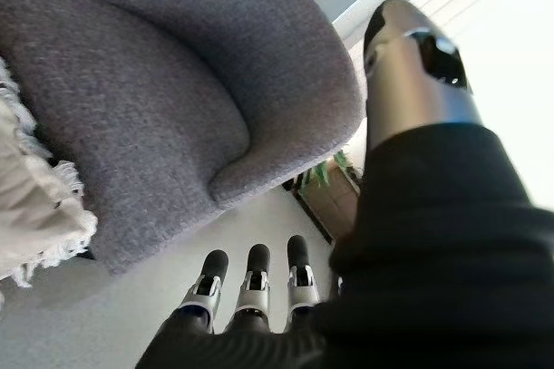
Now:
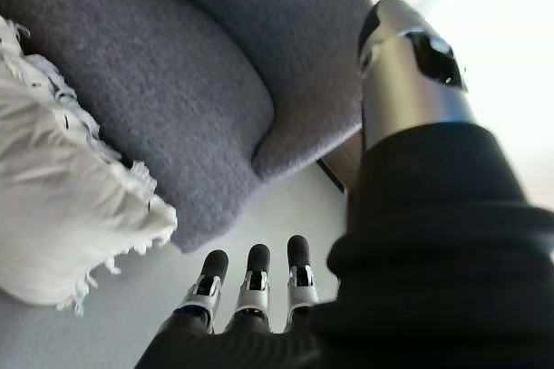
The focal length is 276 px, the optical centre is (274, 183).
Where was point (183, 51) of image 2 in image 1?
[153, 71]
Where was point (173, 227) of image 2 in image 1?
[84, 233]
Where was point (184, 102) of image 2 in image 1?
[137, 113]
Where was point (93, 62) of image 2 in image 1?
[42, 59]
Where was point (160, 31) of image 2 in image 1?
[131, 50]
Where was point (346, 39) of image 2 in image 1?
[322, 83]
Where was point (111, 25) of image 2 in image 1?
[74, 34]
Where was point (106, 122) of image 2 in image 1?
[42, 119]
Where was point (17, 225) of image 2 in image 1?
out of view
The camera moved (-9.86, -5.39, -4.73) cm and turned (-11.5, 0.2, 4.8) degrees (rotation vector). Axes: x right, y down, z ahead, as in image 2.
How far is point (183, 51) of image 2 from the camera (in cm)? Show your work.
Same point in image 1: (153, 71)
Lens distortion: small
Corrected for the turn = (153, 71) rotated by (11.5, -0.2, -4.8) degrees = (126, 12)
Parallax in x = 126 - 183 = -57 px
Pixels from centre = 126 - 274 = -148 px
Depth = (focal length * move right - pixels from centre * move ahead) / parallax = (276 * (-9.86) - (-148) * (-4.73)) / (-57) = (-2721.36 - 700.04) / (-57) = -3421.4 / (-57) = 60.0 cm
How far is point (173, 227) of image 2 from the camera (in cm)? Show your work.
Same point in image 1: (84, 233)
Lens distortion: small
Corrected for the turn = (84, 233) rotated by (11.5, -0.2, -4.8) degrees = (89, 193)
Parallax in x = 89 - 173 = -84 px
Pixels from centre = 89 - 274 = -185 px
Depth = (focal length * move right - pixels from centre * move ahead) / parallax = (276 * (-9.86) - (-185) * (-4.73)) / (-84) = (-2721.36 - 875.05) / (-84) = -3596.41 / (-84) = 42.8 cm
